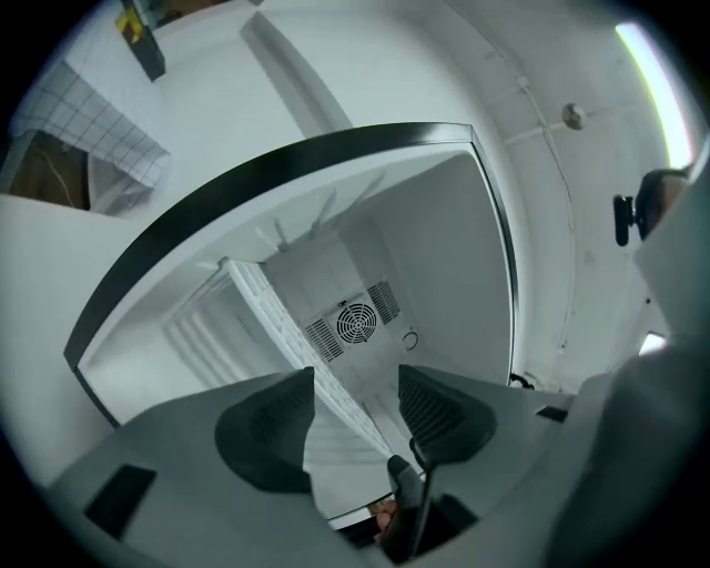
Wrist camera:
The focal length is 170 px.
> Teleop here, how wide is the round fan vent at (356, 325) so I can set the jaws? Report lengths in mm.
approx. 83 mm
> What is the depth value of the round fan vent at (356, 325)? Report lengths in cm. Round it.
approx. 33 cm
